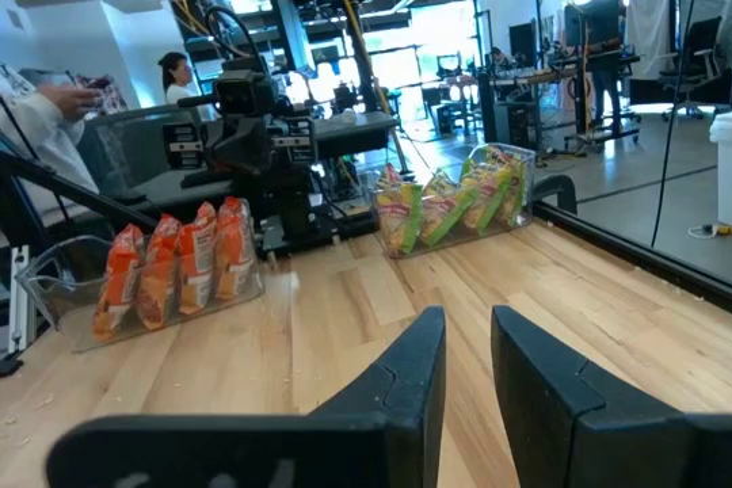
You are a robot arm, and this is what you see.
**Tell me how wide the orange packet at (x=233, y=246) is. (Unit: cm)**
4.5

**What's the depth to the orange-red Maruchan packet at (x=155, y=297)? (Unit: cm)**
54.2

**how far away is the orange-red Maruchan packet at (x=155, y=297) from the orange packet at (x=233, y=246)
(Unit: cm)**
11.1

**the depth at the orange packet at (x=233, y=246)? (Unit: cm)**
57.5

